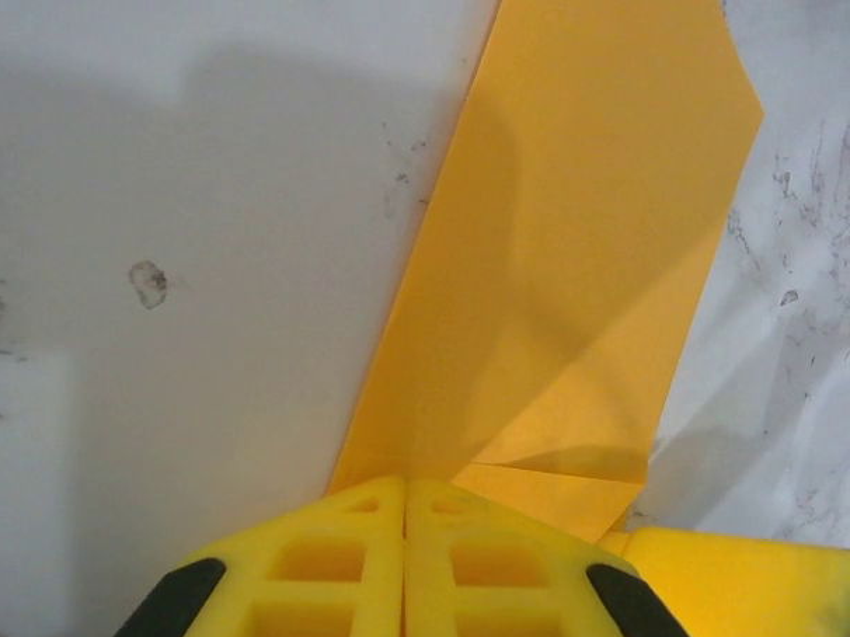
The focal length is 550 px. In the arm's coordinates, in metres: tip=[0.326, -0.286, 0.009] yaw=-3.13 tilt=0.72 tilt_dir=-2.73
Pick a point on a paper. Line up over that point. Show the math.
Paper: pixel (523, 365)
Spot straight below the gripper: (404, 505)
Gap right in the image ≈ 0.028 m
Gap up in the image ≈ 0.020 m
Image right, in the arm's axes = (cos(yaw), sin(yaw)) = (cos(-3.13), sin(-3.13)) = (-1.000, -0.012)
Image up, in the arm's axes = (-sin(yaw), cos(yaw)) = (0.012, -1.000)
Move = gap right · image right + gap up · image up = 0.028 · (-1.000, -0.012) + 0.020 · (0.012, -1.000) = (-0.028, -0.020) m
Target = tip + move = (0.326, -0.286) + (-0.028, -0.020) = (0.298, -0.306) m
Length of the move = √((-0.028)² + (-0.020)²) = 0.034 m
Lined up to begin with (within 0.02 m)? 0.034 ≥ 0.02, so no
